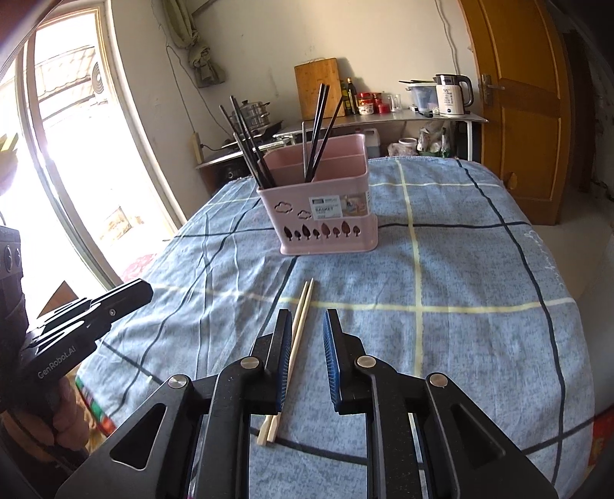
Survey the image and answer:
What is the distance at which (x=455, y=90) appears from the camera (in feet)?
2.51

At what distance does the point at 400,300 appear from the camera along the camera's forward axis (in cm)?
24.1

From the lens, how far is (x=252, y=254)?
0.37 metres

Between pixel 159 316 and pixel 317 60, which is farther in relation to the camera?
pixel 317 60

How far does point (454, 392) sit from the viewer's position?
0.186 ft

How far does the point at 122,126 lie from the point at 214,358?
1.60 m

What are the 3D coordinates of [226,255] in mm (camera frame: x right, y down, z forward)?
(-138, -3, 398)

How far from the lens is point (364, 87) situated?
125.7cm

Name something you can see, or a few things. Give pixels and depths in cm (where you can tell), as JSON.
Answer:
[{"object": "pink utensil basket", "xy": [324, 209], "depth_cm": 29.7}, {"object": "bright window", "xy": [77, 146]}]

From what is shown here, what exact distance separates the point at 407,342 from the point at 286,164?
30.2 centimetres

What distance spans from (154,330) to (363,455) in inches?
12.81

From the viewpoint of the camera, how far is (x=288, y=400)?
19.0cm

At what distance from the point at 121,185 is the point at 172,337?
348.1 cm

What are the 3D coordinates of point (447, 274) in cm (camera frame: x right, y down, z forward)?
(16.8, 2.0, 24.3)

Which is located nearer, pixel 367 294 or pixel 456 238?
pixel 367 294

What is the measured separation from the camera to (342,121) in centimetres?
122.0

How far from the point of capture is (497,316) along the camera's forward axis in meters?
0.18

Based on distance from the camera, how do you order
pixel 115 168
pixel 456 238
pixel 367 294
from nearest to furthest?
pixel 367 294, pixel 456 238, pixel 115 168
